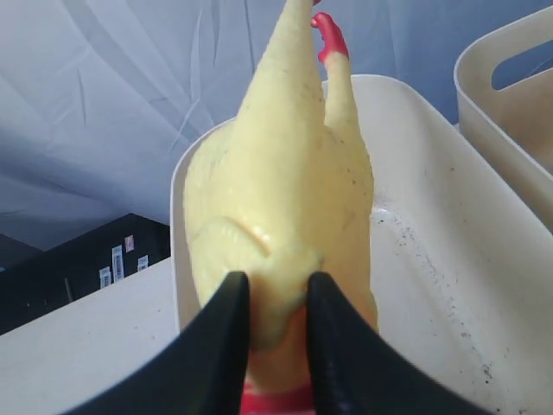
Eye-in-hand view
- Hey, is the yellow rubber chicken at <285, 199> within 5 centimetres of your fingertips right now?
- Yes.
